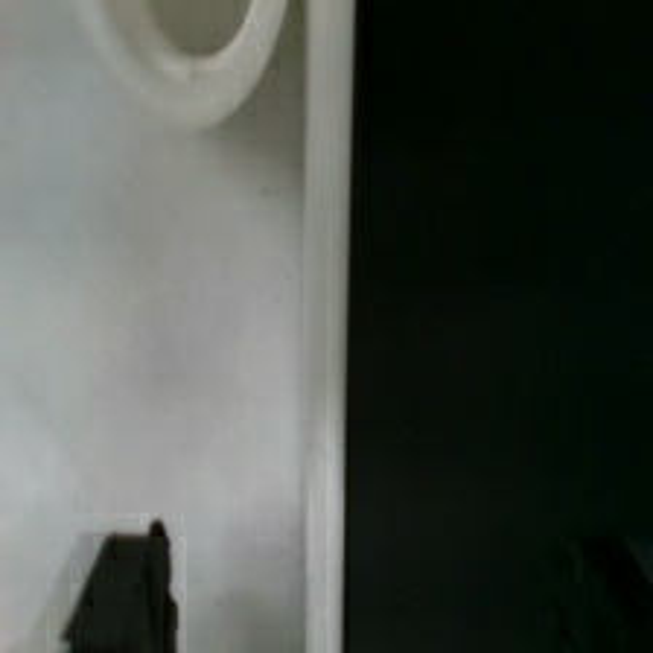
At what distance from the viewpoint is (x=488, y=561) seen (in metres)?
0.12

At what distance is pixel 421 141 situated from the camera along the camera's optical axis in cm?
8.8

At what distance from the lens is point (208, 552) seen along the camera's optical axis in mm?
114

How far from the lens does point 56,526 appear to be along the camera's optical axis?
0.356 feet

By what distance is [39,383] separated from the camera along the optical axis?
0.336ft

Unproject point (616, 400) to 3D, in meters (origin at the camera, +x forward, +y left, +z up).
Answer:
(0.119, -0.073, -0.011)

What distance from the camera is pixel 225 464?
0.361ft

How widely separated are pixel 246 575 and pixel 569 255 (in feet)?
0.30

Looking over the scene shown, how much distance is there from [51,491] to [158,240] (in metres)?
0.04

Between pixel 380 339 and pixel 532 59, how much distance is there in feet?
0.16

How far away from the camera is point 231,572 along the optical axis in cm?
11.5

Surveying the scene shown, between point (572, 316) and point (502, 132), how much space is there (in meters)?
0.03

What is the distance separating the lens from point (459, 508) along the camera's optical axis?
11.8 centimetres

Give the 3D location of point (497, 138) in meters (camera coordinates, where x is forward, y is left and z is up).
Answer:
(0.101, -0.036, 0.023)

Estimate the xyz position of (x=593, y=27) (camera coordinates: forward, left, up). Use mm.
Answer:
(101, -57, 36)

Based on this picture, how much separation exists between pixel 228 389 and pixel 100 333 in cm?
2.8

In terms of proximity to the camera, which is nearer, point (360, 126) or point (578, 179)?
point (360, 126)

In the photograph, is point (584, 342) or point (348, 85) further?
point (584, 342)

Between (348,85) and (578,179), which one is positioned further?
(578,179)

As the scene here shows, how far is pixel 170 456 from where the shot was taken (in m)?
0.11

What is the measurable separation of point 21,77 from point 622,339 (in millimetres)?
140
